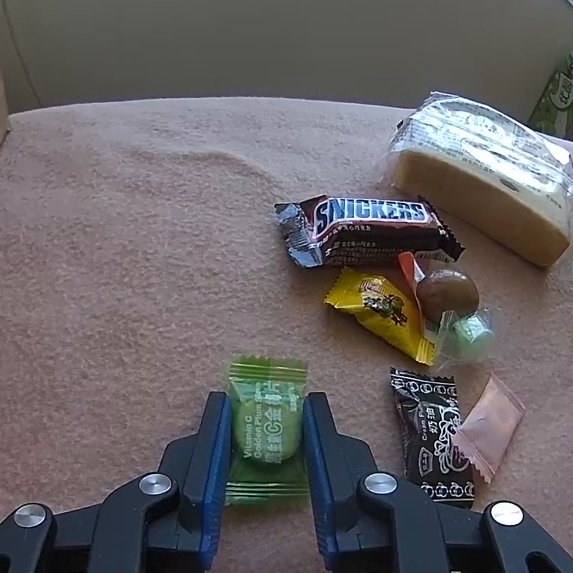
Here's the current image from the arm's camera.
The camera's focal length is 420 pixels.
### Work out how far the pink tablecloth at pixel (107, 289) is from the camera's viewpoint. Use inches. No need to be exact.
About 6 in.

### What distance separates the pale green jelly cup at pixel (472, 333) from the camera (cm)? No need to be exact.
About 14 cm.

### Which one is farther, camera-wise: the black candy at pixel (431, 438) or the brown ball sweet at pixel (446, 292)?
The brown ball sweet.

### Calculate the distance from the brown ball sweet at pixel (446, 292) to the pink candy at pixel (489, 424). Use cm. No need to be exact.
About 5 cm.

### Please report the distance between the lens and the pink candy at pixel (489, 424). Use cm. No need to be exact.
About 12 cm.

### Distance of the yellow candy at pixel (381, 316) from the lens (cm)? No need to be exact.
About 14 cm.

